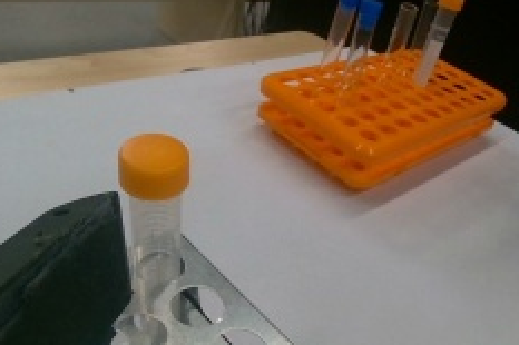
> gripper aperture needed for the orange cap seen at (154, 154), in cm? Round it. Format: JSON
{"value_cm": 2}
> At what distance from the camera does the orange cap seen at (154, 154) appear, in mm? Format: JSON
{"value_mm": 145}
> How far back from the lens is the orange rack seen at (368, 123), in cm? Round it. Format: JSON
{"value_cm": 38}
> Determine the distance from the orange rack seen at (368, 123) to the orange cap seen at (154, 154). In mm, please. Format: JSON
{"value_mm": 252}
